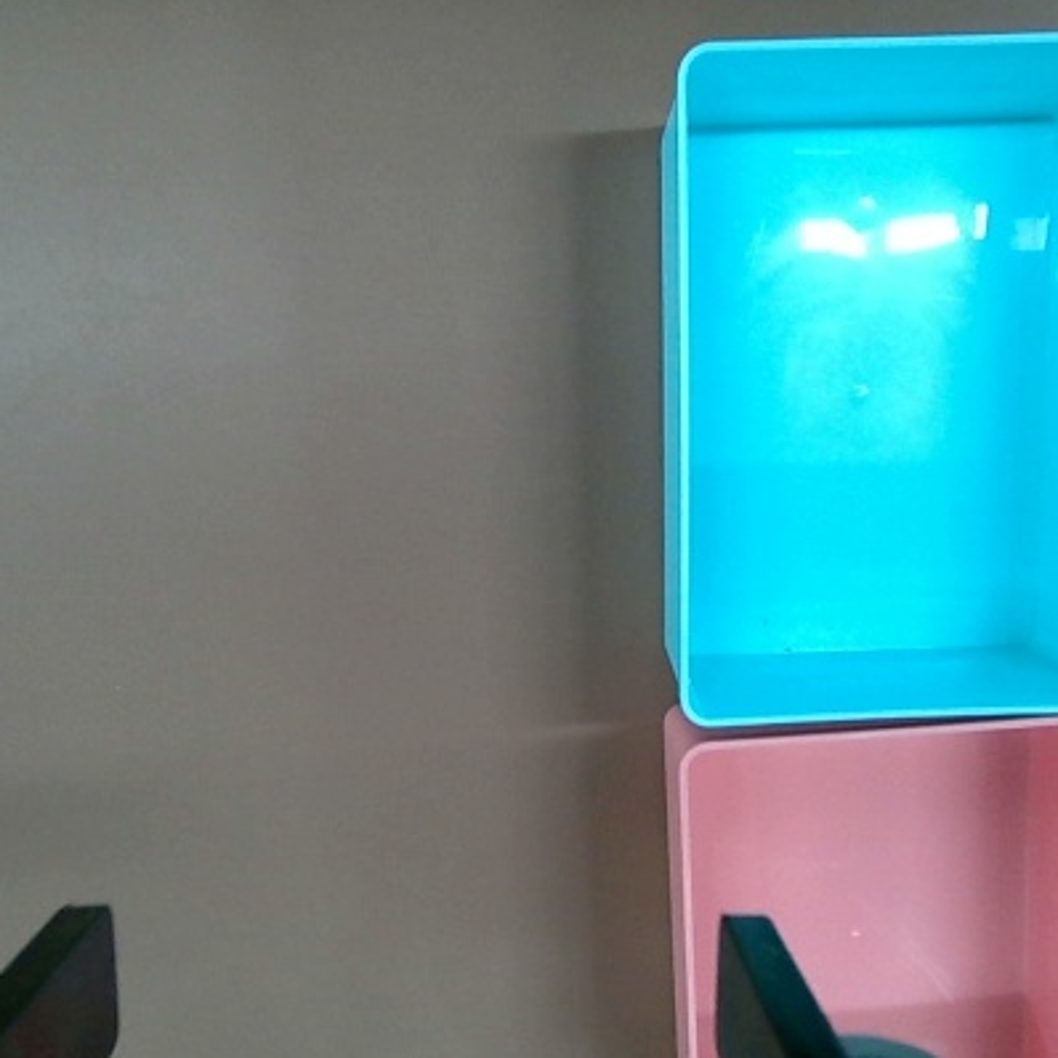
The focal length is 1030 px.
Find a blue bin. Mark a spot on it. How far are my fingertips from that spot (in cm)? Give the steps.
Where the fingertips would meet: at (425, 937), depth ~ 16.4 cm
Blue bin: at (926, 237), depth ~ 57.1 cm
Ahead = object depth - fingertip depth = 57.1 - 16.4 = 40.7 cm
Right of the fingertips ~ 25.3 cm
Down from the fingertips ~ -24.1 cm
Straight-line distance = sqrt(ahead**2 + right**2 + down**2) = sqrt(40.7**2 + 25.3**2 + (-24.1)**2) = 53.6 cm
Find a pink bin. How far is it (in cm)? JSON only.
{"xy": [950, 875], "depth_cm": 62.5}
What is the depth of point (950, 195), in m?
0.57
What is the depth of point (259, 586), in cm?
59.6
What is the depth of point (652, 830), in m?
0.62
